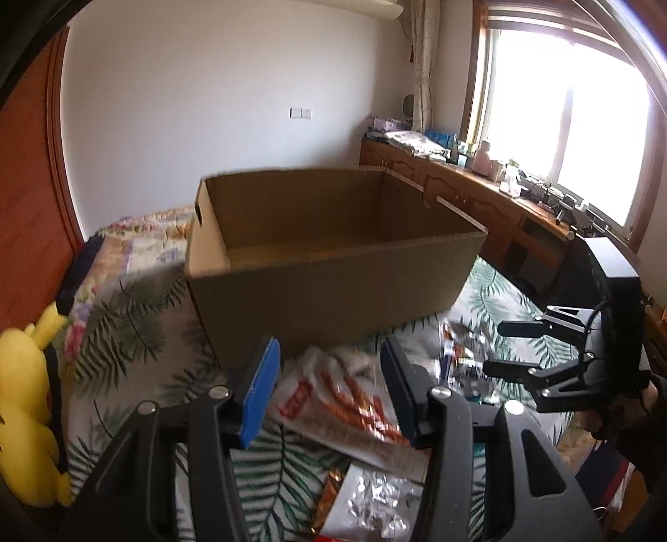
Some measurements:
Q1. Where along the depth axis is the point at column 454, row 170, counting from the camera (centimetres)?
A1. About 134.5 centimetres

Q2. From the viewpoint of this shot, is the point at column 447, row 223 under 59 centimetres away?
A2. Yes

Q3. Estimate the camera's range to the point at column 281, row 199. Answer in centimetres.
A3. About 37.8 centimetres

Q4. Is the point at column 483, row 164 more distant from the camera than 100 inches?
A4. No

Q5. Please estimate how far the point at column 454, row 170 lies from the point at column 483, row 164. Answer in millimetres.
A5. About 264 millimetres

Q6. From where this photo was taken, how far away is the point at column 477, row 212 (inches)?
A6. About 49.6 inches

